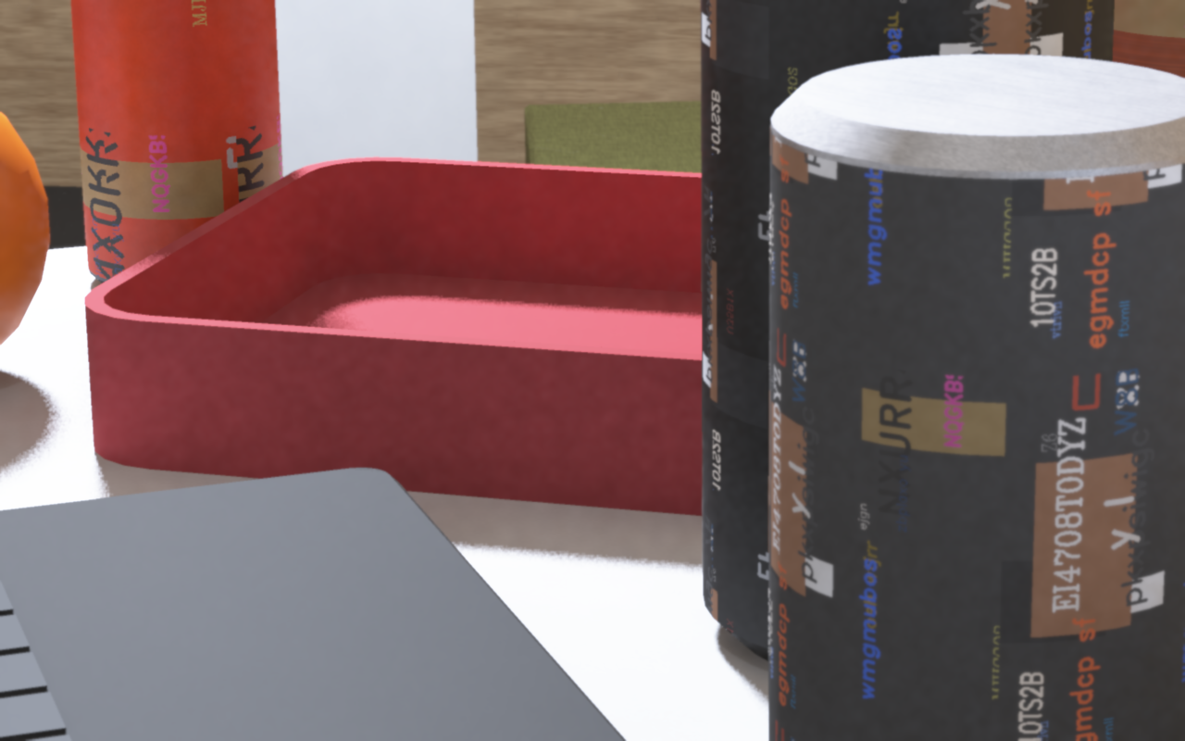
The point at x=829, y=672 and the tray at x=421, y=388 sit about 0.216m from each other.
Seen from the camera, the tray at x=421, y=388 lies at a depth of 0.636m.
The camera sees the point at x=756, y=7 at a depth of 0.509m.
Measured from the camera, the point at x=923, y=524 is 0.420m away.
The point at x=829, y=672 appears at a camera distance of 0.436m.
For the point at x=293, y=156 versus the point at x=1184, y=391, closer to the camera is the point at x=1184, y=391.
